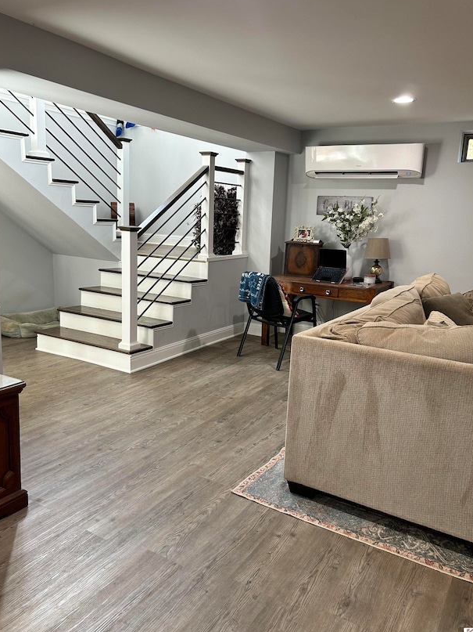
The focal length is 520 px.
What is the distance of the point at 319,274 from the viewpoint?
5.30 m

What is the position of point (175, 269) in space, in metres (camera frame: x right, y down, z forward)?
(-0.64, -0.49, 5.46)

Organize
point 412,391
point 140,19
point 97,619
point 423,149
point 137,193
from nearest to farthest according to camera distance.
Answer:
point 97,619
point 412,391
point 140,19
point 423,149
point 137,193

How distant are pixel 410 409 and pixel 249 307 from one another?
275 cm

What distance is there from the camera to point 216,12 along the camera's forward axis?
8.07 feet

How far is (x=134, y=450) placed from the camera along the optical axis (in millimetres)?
3026

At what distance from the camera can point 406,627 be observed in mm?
1803

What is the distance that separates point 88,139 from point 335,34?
12.9 ft

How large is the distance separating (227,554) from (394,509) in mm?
753

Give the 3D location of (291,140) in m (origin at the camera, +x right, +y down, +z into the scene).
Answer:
(0.58, -1.87, 5.56)

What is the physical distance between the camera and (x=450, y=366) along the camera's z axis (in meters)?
2.10

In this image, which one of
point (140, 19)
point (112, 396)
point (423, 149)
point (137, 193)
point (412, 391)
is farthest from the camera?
point (137, 193)

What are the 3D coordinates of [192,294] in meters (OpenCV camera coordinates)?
(-0.43, -0.21, 5.10)

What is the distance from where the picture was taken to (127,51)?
10.3 feet

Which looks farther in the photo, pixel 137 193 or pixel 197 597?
pixel 137 193

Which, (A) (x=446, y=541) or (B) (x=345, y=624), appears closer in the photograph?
(B) (x=345, y=624)

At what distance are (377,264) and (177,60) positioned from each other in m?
2.93

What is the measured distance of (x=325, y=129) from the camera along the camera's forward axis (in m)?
5.59

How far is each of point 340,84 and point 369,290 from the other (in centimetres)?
197

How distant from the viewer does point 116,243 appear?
5601 millimetres

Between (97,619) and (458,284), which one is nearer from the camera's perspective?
(97,619)

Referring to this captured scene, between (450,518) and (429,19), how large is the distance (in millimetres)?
2241

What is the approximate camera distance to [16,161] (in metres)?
4.39
